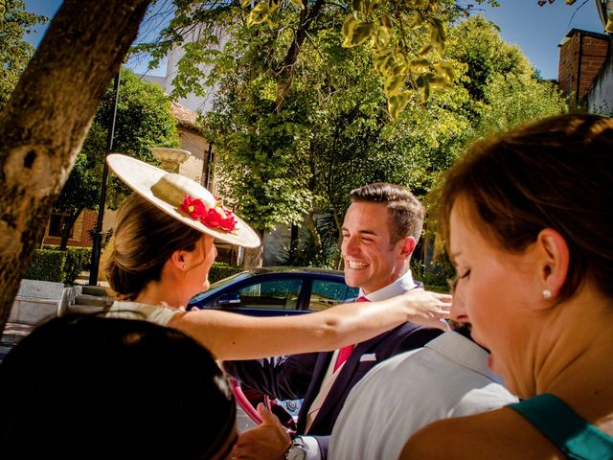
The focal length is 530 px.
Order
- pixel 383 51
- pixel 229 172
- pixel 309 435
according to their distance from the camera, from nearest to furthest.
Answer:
pixel 309 435
pixel 383 51
pixel 229 172

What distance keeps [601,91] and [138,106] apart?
19.8 meters

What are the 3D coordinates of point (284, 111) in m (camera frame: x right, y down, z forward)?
(-0.53, -2.89, 13.06)

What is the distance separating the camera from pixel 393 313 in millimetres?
1889

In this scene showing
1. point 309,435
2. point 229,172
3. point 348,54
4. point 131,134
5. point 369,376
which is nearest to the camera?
point 369,376

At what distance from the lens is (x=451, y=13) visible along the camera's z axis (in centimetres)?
1414

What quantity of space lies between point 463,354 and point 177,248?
1169 millimetres

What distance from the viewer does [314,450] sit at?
1.79 m

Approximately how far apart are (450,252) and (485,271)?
0.50 ft

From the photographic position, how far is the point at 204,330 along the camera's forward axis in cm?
170

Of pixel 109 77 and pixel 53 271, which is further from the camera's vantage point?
pixel 53 271

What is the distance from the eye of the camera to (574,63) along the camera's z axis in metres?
25.0

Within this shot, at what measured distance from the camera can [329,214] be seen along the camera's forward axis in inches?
849

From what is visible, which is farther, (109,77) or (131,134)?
(131,134)

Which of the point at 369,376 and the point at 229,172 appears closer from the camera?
the point at 369,376

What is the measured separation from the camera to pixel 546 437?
78cm

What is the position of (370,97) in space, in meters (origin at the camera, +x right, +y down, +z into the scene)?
(1.70, -3.53, 14.23)

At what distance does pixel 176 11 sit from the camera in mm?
12008

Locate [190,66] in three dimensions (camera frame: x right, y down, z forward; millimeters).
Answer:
(-2683, -3765, 12320)

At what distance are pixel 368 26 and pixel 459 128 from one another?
45.6ft

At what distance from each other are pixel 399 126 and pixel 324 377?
48.0ft

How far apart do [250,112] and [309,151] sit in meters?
3.41

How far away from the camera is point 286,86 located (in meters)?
12.7
